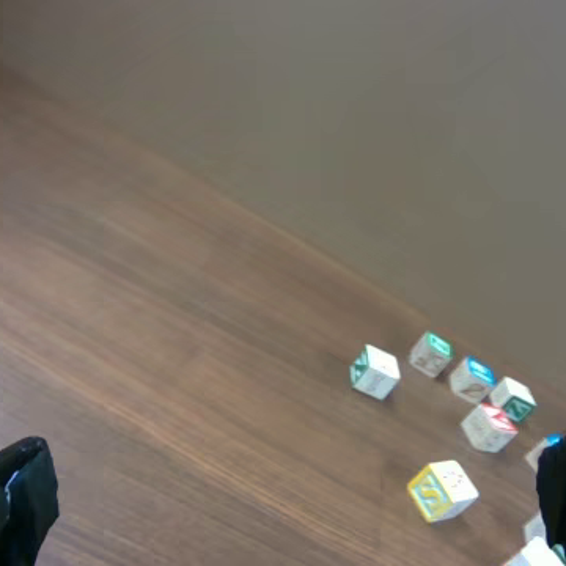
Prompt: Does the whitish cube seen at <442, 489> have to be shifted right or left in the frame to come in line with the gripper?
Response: Left

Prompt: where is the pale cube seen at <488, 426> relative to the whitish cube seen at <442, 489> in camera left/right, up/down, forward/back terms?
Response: Right: 6.8 centimeters; up: 1.4 centimeters; forward: 10.3 centimeters

